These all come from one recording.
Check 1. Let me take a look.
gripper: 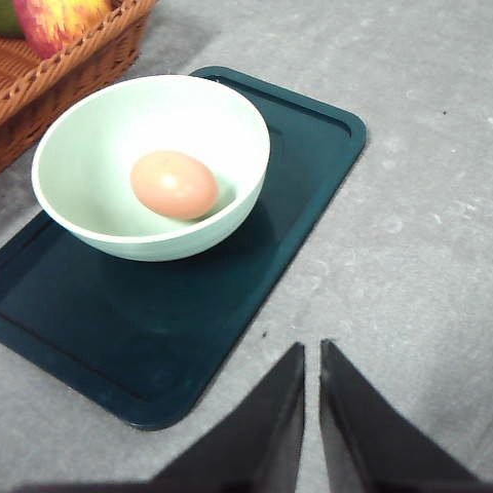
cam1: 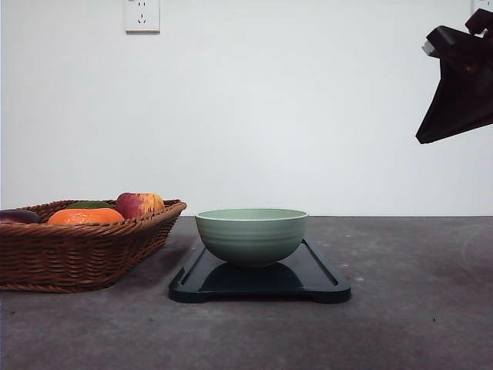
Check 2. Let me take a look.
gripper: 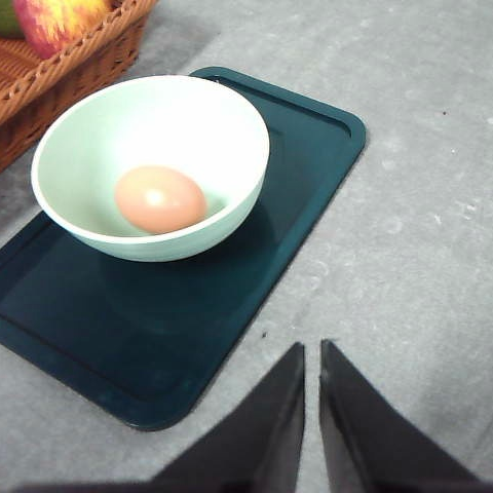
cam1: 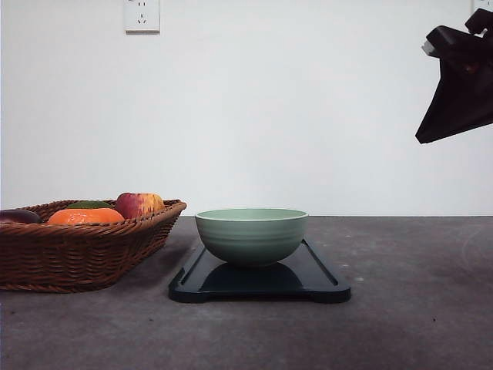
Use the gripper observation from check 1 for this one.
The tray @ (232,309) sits 279 millimetres from the camera.
